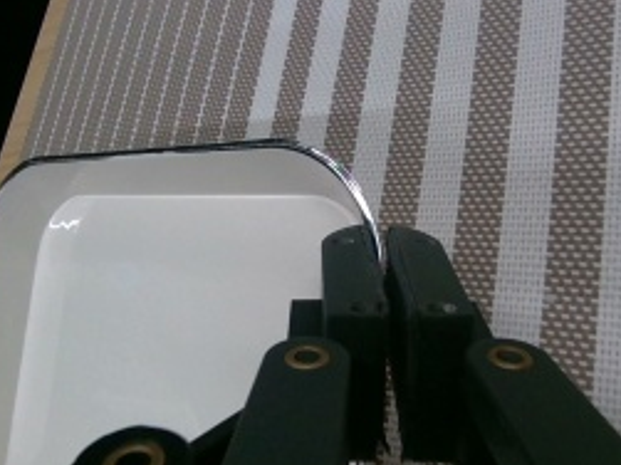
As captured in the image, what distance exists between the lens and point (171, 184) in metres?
0.169

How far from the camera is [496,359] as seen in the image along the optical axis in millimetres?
68

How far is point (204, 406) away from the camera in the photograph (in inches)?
5.89

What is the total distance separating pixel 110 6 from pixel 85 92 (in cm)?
4.7

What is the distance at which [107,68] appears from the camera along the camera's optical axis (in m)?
0.252

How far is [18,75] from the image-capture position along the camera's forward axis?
0.327 meters

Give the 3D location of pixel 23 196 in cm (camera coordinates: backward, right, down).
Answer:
(-18.3, -9.6, -1.2)

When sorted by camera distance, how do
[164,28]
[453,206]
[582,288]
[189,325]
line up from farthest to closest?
[164,28] → [189,325] → [453,206] → [582,288]

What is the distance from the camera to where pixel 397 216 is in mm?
146

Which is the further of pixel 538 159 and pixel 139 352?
pixel 139 352

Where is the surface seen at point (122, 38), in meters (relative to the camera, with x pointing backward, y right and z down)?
(-0.252, -0.086, -0.089)

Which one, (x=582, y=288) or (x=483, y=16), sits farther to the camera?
(x=483, y=16)

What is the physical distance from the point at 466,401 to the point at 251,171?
0.308 feet

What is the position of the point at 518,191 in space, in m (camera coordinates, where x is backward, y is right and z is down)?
(-0.129, 0.051, -0.010)

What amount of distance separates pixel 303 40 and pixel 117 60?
10.7 centimetres

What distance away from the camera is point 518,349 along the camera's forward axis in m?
0.070

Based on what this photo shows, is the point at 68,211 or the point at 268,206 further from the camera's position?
the point at 68,211

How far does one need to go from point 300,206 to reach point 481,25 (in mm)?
71

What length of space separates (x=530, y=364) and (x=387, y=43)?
123mm

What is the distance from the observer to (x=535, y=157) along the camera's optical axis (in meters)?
0.129

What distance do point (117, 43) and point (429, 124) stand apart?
0.170 m

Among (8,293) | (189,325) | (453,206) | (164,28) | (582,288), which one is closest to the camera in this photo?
(582,288)

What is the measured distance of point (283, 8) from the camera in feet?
0.641
